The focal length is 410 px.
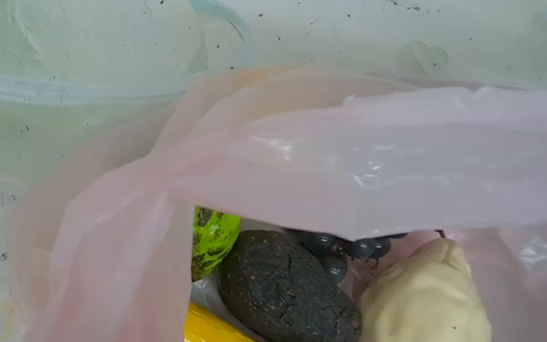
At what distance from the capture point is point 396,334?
0.794ft

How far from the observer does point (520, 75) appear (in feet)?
1.456

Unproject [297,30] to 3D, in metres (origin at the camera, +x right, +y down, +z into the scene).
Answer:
(0.014, -0.104, 0.359)

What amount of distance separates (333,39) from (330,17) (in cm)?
2.1

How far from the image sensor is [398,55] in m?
0.394

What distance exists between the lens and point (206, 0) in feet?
1.089

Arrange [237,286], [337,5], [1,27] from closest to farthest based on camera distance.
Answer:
[237,286], [1,27], [337,5]

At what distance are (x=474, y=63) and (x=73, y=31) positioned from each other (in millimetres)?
341

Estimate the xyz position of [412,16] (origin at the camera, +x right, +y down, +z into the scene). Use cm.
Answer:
(11.2, -12.4, 41.8)

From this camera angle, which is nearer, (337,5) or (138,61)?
(138,61)

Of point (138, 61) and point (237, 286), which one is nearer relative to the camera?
point (237, 286)

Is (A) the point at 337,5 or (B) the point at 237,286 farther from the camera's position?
(A) the point at 337,5

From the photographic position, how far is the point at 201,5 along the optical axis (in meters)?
0.328

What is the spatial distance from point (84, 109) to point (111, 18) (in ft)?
0.245

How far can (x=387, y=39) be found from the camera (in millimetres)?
395

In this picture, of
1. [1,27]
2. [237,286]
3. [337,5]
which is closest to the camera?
[237,286]

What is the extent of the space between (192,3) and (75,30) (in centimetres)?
9.5

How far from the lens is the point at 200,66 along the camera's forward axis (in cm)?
30.8

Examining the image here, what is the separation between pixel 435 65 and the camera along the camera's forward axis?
16.03 inches

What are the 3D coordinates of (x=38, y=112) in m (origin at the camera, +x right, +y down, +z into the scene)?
(-0.153, -0.037, 0.242)

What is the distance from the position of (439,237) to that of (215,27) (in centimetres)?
20.6

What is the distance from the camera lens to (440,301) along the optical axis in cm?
24.7
